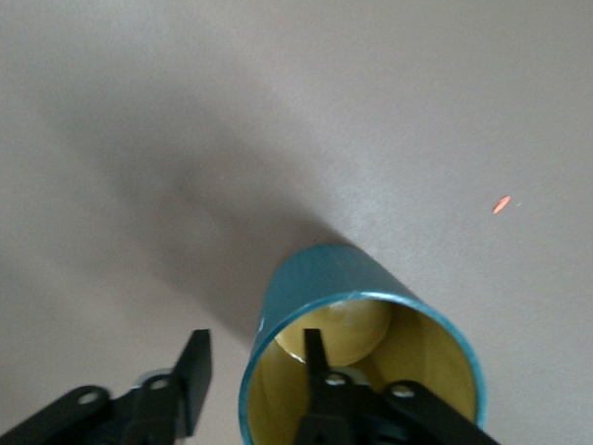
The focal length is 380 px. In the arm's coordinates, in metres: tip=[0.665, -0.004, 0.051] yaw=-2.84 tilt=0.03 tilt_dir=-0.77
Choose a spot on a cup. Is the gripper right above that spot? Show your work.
Cup: pixel (343, 273)
Spot straight below the gripper: (256, 349)
Error right in the picture ≈ 0.035 m
Error up in the picture ≈ 0.036 m
Picture right, in the arm's axes = (cos(yaw), sin(yaw)) = (cos(-2.84), sin(-2.84)) = (-0.955, -0.297)
Picture up, in the arm's axes = (-sin(yaw), cos(yaw)) = (0.297, -0.955)
Move = error right × picture right + error up × picture up = 0.035 × (-0.955, -0.297) + 0.036 × (0.297, -0.955) = (-0.023, -0.045) m
Target = tip + move = (0.665, -0.004) + (-0.023, -0.045) = (0.642, -0.049) m
Length of the move = √((-0.023)² + (-0.045)²) = 0.051 m
Lined up (within 0.02 m)? 0.051 ≥ 0.02, so no
